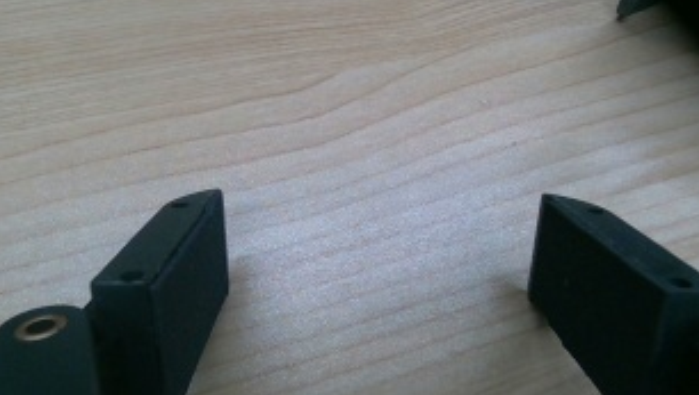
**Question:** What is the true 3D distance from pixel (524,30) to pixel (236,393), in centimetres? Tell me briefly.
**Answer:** Best guess: 12.8 centimeters.

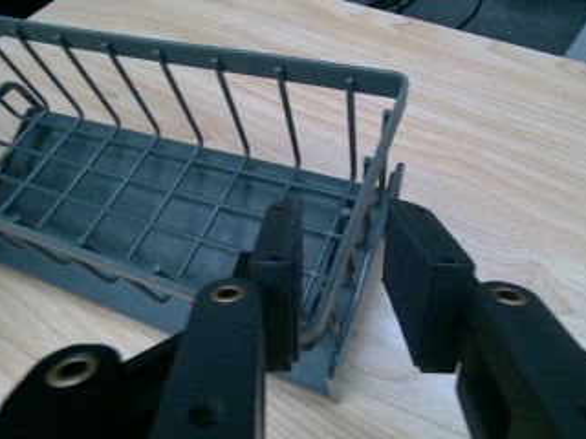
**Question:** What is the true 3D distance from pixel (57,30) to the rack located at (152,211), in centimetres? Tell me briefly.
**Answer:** Best guess: 9.0 centimeters.

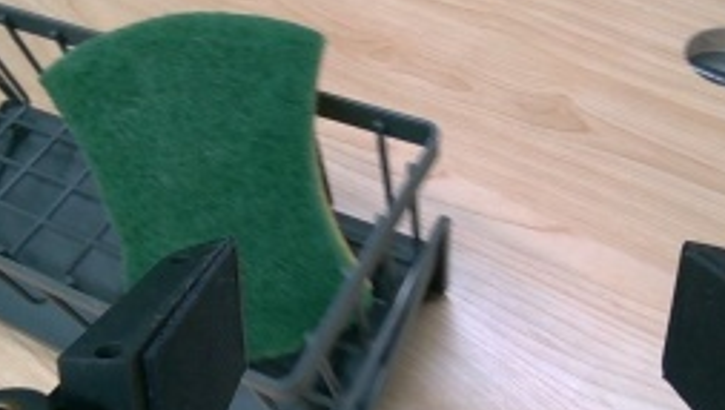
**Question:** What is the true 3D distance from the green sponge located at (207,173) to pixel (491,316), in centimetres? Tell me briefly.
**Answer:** Best guess: 13.4 centimeters.

